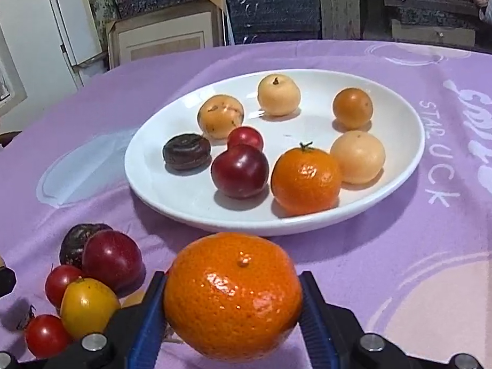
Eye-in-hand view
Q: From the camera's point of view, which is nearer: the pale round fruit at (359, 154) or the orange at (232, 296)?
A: orange
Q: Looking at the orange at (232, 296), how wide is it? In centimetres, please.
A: 4.6
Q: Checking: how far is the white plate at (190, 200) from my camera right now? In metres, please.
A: 0.255
